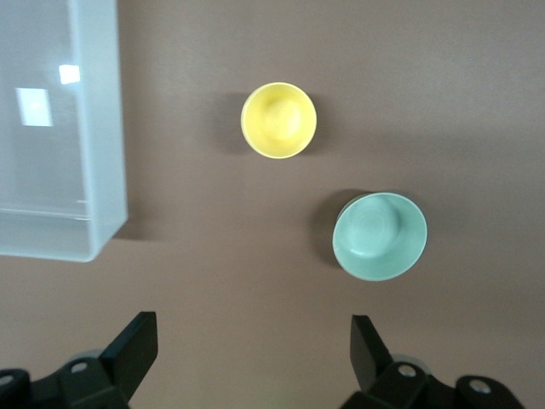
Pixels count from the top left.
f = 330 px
<question>Please give the horizontal and the vertical move that line up the jaws with the small white label @ x=35, y=111.</question>
<answer>The planar move that aligns the end effector with the small white label @ x=35, y=111 is 29.6 centimeters to the left and 16.3 centimeters up.</answer>
<question>Would the small white label @ x=35, y=111 remain out ahead of the end effector after it moves 10 centimeters forward? Answer yes or no.</question>
<answer>Yes</answer>
